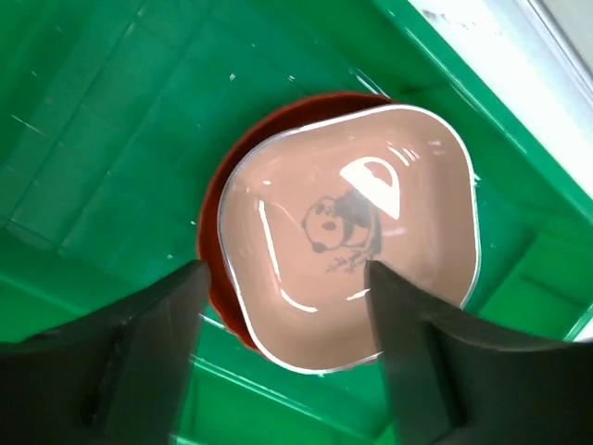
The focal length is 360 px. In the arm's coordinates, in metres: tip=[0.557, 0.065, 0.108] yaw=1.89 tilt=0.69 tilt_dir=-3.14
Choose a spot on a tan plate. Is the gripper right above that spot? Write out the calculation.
Tan plate: at (340, 192)
Going straight down, the gripper lands at: (259, 226)
Gap right in the picture: about 0.051 m
Gap up in the picture: about 0.018 m
Picture right, in the arm's axes = (cos(yaw), sin(yaw)) = (cos(1.89), sin(1.89)) = (-0.314, 0.949)
Picture up, in the arm's axes = (-sin(yaw), cos(yaw)) = (-0.949, -0.314)
Move = gap right * picture right + gap up * picture up = 0.051 * (-0.314, 0.949) + 0.018 * (-0.949, -0.314) = (-0.033, 0.043) m
Target = tip + move = (0.557, 0.065) + (-0.033, 0.043) = (0.524, 0.108) m
Distance to move = sqrt((-0.033)^2 + 0.043^2) = 0.054 m
Lined up (within 0.02 m)? 0.054 >= 0.02, so no
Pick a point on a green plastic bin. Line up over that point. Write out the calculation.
Green plastic bin: at (128, 95)
Going straight down, the gripper lands at: (259, 226)
Gap right in the picture: about -0.067 m
Gap up in the picture: about 0.075 m
Picture right, in the arm's axes = (cos(yaw), sin(yaw)) = (cos(1.89), sin(1.89)) = (-0.314, 0.949)
Picture up, in the arm's axes = (-sin(yaw), cos(yaw)) = (-0.949, -0.314)
Move = gap right * picture right + gap up * picture up = -0.067 * (-0.314, 0.949) + 0.075 * (-0.949, -0.314) = (-0.050, -0.087) m
Target = tip + move = (0.557, 0.065) + (-0.050, -0.087) = (0.507, -0.022) m
Distance to move = sqrt((-0.050)^2 + (-0.087)^2) = 0.100 m
Lined up before the move (within 0.02 m)? 0.100 >= 0.02, so no
